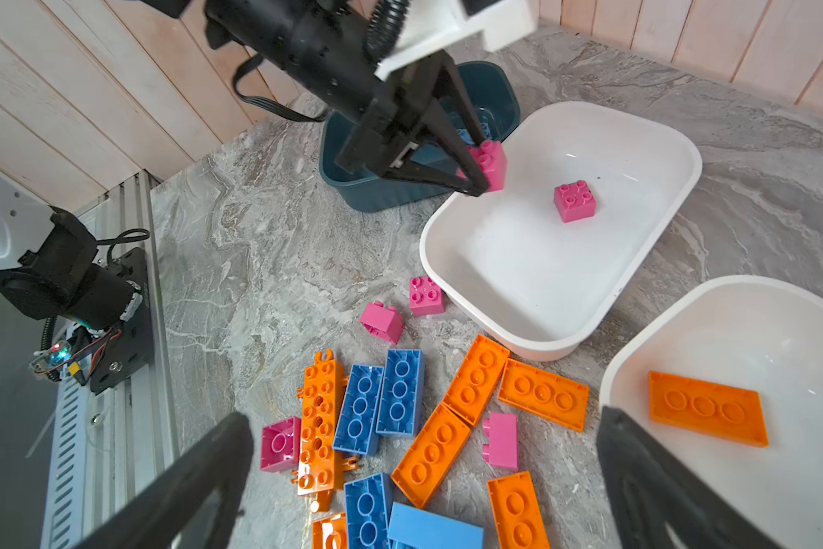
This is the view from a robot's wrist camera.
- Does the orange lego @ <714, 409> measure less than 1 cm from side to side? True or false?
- false
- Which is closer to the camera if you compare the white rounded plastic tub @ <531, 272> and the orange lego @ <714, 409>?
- the orange lego
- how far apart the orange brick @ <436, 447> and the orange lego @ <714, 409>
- 19.7 cm
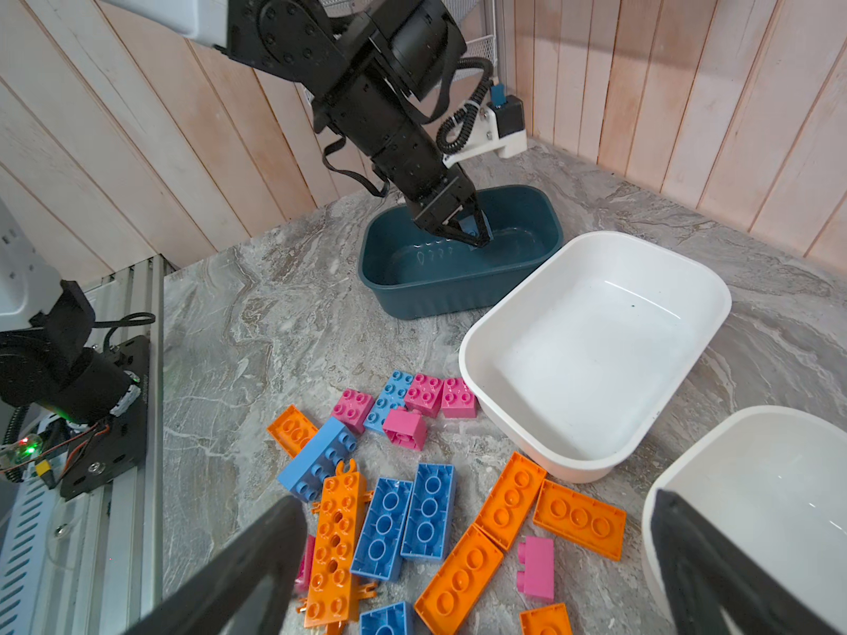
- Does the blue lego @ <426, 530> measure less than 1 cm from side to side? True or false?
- false
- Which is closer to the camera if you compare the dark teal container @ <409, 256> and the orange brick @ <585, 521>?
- the orange brick
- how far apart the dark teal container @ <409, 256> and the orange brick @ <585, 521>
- 38.3 cm
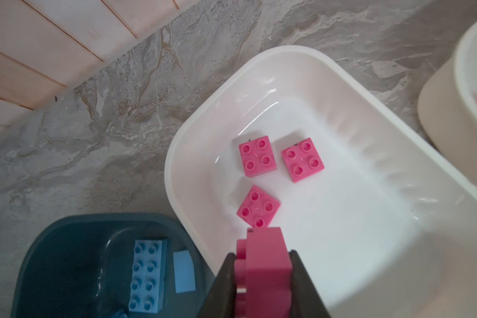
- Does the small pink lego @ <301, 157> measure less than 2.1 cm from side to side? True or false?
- false
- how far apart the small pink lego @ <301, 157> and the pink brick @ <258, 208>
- 6.1 cm
